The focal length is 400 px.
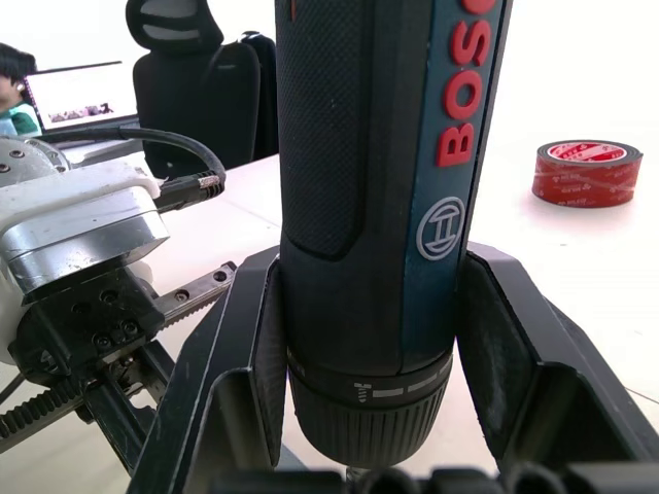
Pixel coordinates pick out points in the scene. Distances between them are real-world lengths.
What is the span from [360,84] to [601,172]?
16.78 inches

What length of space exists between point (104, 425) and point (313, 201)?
113 mm

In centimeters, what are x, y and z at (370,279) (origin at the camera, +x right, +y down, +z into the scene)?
(0.7, 0.6, 6.9)

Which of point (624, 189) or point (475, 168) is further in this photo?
point (624, 189)

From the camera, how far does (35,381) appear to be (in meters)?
0.14

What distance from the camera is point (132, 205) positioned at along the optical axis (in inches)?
4.50

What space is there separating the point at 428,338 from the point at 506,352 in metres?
0.02

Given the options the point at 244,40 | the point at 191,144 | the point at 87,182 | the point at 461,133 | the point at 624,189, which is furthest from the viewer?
the point at 244,40

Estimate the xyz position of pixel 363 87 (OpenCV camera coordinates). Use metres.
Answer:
(0.005, -0.023, 0.058)

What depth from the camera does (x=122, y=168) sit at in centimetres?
12.0

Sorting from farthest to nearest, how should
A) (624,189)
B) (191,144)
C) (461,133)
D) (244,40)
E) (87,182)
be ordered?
(244,40), (624,189), (191,144), (87,182), (461,133)

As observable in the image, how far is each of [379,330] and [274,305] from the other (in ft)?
0.07

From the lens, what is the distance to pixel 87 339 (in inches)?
4.99

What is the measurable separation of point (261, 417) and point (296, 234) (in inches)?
1.25

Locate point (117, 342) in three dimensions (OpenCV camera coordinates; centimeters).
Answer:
(-7.1, 3.3, 13.2)

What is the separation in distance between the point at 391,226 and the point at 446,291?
20 millimetres

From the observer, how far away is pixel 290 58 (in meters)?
0.06

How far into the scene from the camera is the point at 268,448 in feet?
0.22

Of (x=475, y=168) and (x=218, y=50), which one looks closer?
(x=475, y=168)

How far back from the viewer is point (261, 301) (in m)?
0.07

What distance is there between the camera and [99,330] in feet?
0.43

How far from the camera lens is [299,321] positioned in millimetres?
81
